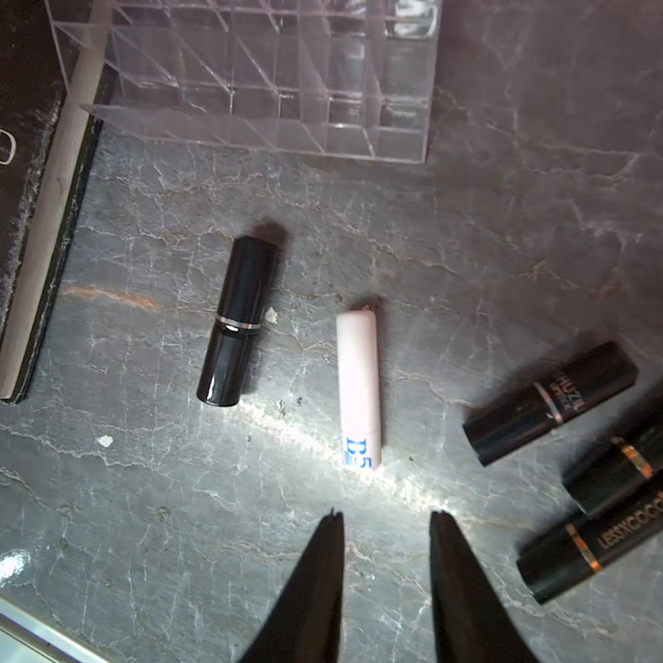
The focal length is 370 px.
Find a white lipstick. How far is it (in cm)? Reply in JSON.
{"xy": [357, 391], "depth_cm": 17.1}
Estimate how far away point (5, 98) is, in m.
0.17
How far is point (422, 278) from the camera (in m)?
0.18
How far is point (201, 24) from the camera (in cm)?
17.8
